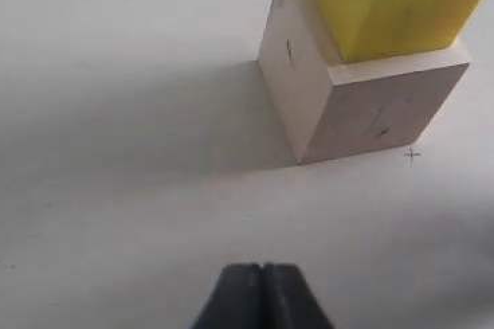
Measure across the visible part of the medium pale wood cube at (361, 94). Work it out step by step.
True span ≈ 10.7 cm
Edge pixels: (261, 51), (428, 123)
Apparent span = sqrt((428 - 261)^2 + (123 - 51)^2) = 182 px
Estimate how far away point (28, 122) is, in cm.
36.2
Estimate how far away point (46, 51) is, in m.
0.390
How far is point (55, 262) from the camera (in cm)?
32.2
